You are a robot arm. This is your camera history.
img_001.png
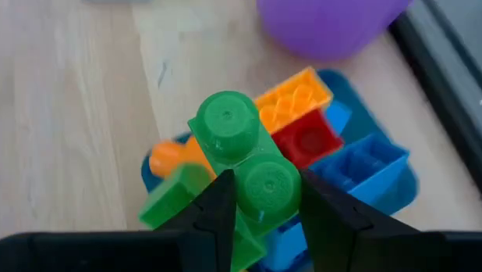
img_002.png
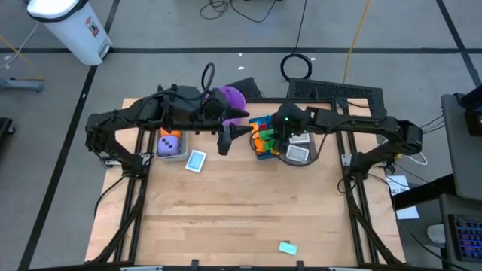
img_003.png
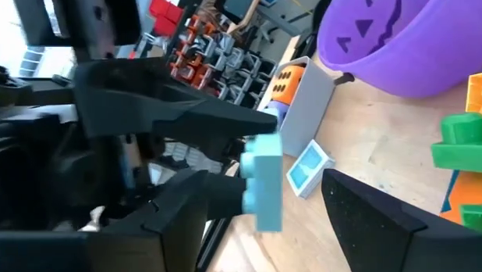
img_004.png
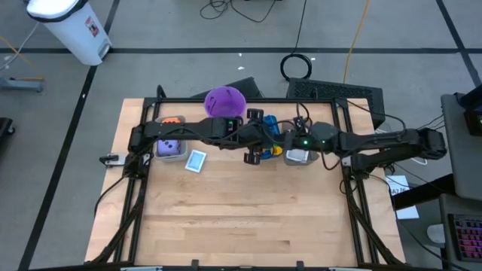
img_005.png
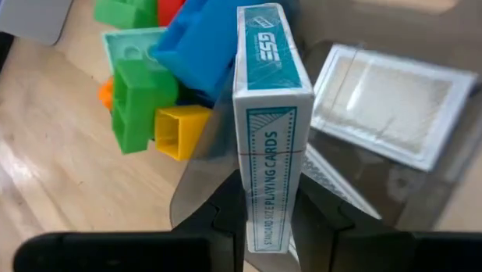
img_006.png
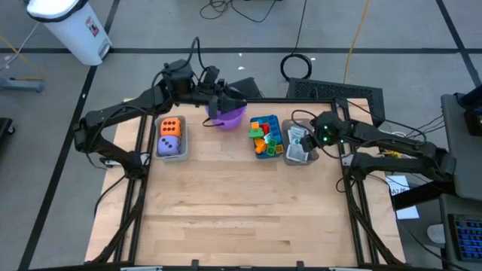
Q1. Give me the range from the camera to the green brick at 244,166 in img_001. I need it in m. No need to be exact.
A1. 0.10 m, roughly.

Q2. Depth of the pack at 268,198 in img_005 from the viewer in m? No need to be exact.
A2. Roughly 0.08 m from the viewpoint.

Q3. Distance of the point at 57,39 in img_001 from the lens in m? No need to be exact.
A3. 0.30 m or so.

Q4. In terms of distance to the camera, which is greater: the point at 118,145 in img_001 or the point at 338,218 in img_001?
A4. The point at 118,145 in img_001, I'd say.

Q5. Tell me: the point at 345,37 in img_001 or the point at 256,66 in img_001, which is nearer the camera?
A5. The point at 345,37 in img_001 is the nearer one.

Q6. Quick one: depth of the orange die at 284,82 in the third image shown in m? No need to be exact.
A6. Roughly 0.53 m from the viewpoint.

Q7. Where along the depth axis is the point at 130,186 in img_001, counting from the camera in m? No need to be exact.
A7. 0.25 m.

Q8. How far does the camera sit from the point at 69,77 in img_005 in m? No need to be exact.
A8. About 0.41 m.

